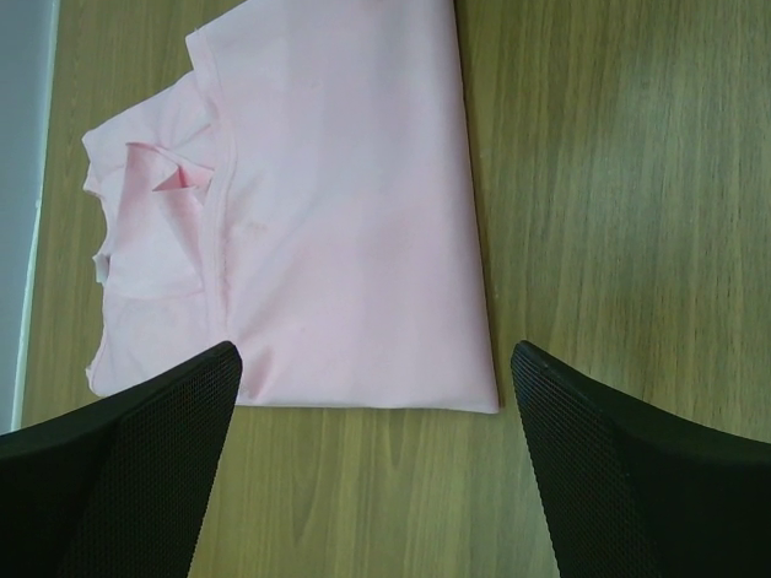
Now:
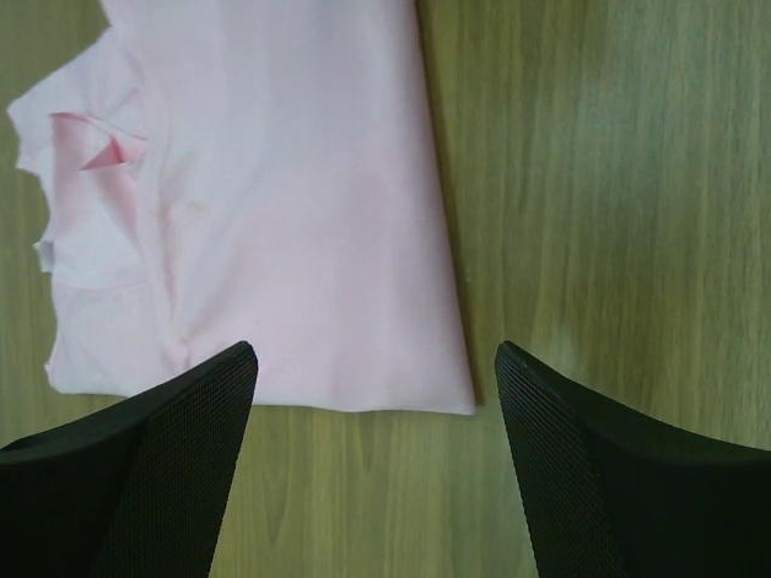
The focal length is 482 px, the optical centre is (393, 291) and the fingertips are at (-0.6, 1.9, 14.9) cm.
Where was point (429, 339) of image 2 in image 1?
[459, 345]
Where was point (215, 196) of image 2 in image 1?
[273, 218]
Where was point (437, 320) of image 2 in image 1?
[467, 329]
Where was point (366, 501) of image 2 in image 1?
[391, 497]
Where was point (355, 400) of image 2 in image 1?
[387, 398]
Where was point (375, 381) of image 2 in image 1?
[406, 381]
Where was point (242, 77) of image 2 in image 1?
[306, 118]
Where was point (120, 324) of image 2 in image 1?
[167, 332]
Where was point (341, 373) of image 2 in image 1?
[378, 374]
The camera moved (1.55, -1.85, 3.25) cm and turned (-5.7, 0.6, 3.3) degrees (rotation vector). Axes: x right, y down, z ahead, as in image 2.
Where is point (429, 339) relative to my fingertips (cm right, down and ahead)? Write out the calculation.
Match in image 1: (459, 345)
Lens distortion: small
Corrected for the turn = (459, 345) rotated by (5.7, -0.6, -3.3) degrees = (455, 293)
Shift in y = 293 - 339 = -46 px
Pixels from centre = 293 - 291 = 2 px
Depth = (focal length · move down - pixels from centre · move ahead) / shift = (482 · (-1.85) - 2 · 3.25) / (-46) = (-891.7 - 6.5) / (-46) = -898.2 / (-46) = 19.5 cm
Right of the camera = (x - centre x) · depth / focal length = (429 - 393) · 19.5 / 482 = 1.5 cm
Down from the camera = (y - centre y) · depth / focal length = (339 - 291) · 19.5 / 482 = 1.9 cm
Offset = (right, down, depth) - fingertips = (1.5, 1.9, 19.5) - (-0.6, 1.9, 14.9) = (2.1, 0.0, 4.6) cm
Would the fingertips close on that exact spot? no
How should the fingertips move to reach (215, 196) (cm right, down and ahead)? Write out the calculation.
Match in image 1: (273, 218)
Lens distortion: small
Corrected for the turn = (273, 218) rotated by (5.7, -0.6, -3.3) degrees = (260, 175)
Shift in x = 260 - 215 = 45 px
Pixels from centre = 260 - 393 = -133 px
Depth = (focal length · move right - pixels from centre · move ahead) / shift = (482 · 1.55 - (-133) · 3.25) / 45 = (747.1 - (-432.25)) / 45 = 1179.35 / 45 = 26.2 cm
Right of the camera = (x - centre x) · depth / focal length = (215 - 393) · 26.2 / 482 = -9.7 cm
Down from the camera = (y - centre y) · depth / focal length = (196 - 291) · 26.2 / 482 = -5.2 cm
Offset = (right, down, depth) - fingertips = (-9.7, -5.2, 26.2) - (-0.6, 1.9, 14.9) = (-9.1, -7.1, 11.3) cm
Would the fingertips close on that exact spot? no
